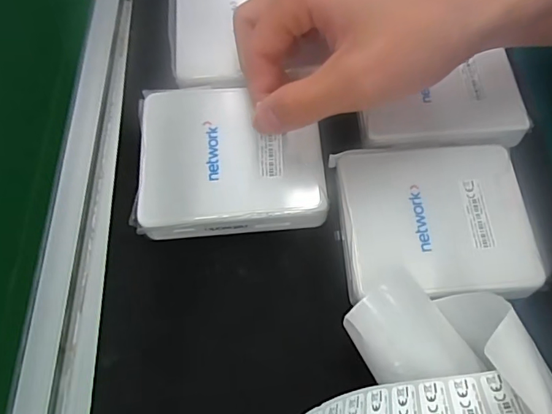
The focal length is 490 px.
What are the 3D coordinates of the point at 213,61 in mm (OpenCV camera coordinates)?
(-36, -85, 288)

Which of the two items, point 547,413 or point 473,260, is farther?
point 473,260

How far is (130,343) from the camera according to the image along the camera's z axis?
0.783 feet

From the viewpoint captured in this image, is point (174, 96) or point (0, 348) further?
point (0, 348)

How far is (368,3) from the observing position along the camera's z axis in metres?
0.201

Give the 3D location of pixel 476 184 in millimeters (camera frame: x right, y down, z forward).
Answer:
(106, -12, 247)

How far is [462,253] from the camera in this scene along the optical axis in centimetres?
23.2

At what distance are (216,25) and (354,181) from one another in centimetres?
13.3

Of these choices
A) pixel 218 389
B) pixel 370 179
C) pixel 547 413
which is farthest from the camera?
pixel 370 179

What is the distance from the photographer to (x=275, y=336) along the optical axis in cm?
23.9

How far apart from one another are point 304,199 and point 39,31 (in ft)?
2.747

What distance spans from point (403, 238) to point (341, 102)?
0.075m

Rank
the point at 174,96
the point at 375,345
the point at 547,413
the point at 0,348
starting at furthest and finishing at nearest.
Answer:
the point at 0,348, the point at 174,96, the point at 375,345, the point at 547,413

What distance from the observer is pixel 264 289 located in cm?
25.0

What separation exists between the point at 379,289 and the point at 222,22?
187 millimetres

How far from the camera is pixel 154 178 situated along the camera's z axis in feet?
0.834

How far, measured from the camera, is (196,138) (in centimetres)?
26.5

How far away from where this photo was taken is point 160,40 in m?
0.367

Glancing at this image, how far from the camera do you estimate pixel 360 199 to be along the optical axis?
0.806ft

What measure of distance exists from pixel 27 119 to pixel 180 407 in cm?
82.9

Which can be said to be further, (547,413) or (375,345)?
(375,345)

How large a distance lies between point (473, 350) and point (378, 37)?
14.4 centimetres

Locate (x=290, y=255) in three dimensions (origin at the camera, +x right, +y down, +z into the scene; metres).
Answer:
(0.008, 0.026, 0.256)
